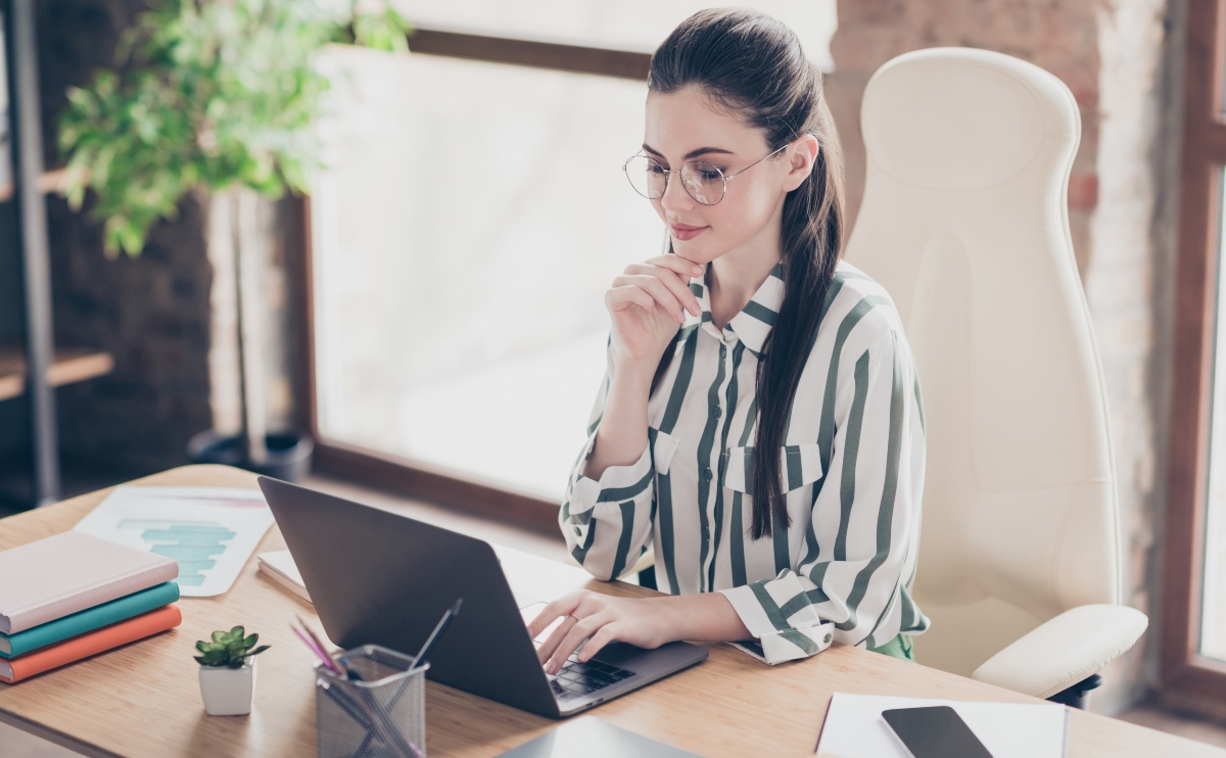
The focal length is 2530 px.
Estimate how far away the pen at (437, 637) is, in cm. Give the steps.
Edges: (462, 598), (413, 669)
Real size across the line of sight ≈ 8.4 cm
Size in pixels = √((462 − 413)² + (669 − 598)²) = 86 px
Distance from the camera = focal length × real size ÷ size in pixels = 2530 × 8.4 ÷ 86 = 247.1 cm
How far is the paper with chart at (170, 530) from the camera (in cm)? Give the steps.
Edges: (75, 525), (272, 525)
Real size across the line of sight ≈ 23.3 cm
Size in pixels = 272 − 75 = 197 px
Distance from the camera = focal length × real size ÷ size in pixels = 2530 × 23.3 ÷ 197 = 299.2 cm
